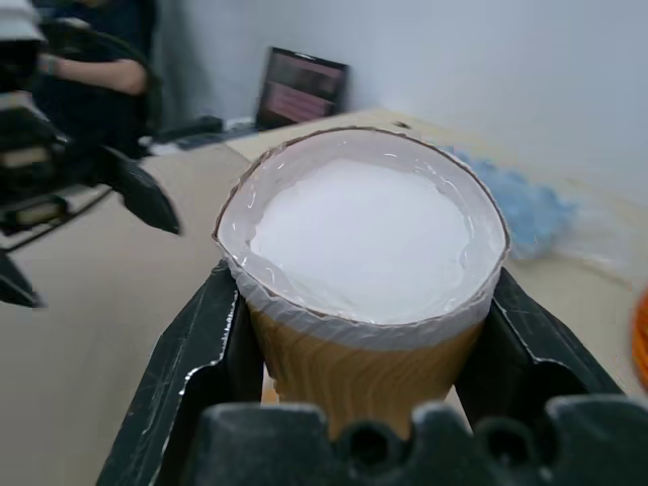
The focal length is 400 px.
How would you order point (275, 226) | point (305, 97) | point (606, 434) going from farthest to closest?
point (305, 97) → point (275, 226) → point (606, 434)

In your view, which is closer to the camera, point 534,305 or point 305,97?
point 534,305

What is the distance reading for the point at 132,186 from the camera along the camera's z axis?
229mm

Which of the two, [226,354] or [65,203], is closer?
[226,354]

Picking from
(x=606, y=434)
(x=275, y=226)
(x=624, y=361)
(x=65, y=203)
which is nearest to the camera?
(x=606, y=434)

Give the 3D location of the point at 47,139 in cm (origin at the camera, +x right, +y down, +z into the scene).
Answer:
(-14.8, -5.5, 21.7)

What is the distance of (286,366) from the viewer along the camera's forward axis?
2.71 inches

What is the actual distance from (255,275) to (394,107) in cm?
88.9

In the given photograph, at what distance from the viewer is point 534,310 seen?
0.067 metres

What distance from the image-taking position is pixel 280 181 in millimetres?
84

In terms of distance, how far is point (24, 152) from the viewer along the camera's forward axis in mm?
212

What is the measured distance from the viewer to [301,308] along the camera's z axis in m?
0.061

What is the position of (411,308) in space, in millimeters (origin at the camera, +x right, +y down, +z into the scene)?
(14, 11, 61)

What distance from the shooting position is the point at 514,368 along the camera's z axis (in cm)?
6.0

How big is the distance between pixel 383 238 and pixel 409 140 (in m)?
0.027

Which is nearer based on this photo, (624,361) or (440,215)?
(440,215)

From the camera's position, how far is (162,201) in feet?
0.729

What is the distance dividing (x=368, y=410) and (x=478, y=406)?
19 millimetres

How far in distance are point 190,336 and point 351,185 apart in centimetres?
4.3

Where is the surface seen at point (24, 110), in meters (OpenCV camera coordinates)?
(-0.158, -0.069, 0.215)

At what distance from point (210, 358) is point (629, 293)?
0.504 metres

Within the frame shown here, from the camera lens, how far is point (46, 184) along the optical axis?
223 millimetres

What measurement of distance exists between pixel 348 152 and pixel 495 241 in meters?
0.036
